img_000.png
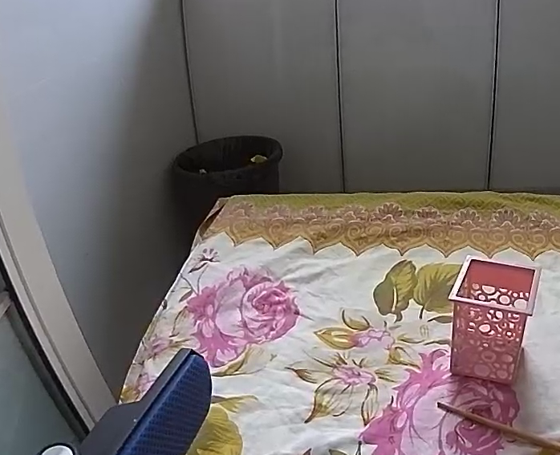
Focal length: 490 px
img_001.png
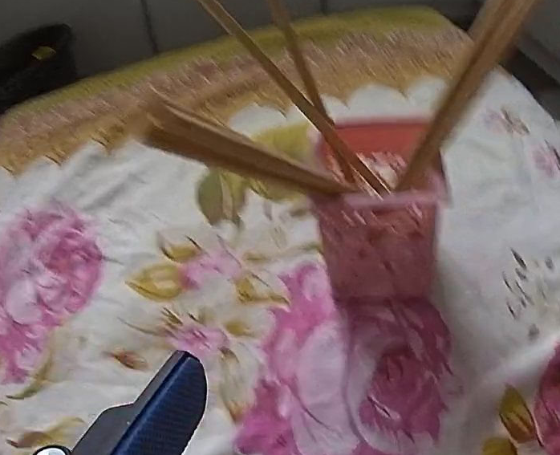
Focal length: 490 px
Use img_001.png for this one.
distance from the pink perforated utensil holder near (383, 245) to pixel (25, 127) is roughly 47.4 cm
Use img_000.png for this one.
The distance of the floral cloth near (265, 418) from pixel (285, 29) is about 96.7 cm.
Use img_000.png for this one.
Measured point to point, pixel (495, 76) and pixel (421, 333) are 86.5 cm apart.
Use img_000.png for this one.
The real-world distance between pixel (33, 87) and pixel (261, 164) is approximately 52.9 cm.
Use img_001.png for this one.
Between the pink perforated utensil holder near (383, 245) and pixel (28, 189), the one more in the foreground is the pink perforated utensil holder near (383, 245).
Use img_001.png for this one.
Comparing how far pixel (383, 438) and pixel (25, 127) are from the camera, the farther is pixel (25, 127).
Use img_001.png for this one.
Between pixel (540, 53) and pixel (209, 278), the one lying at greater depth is pixel (540, 53).
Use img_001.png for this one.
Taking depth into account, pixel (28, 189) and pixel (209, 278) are 24.5 cm apart.
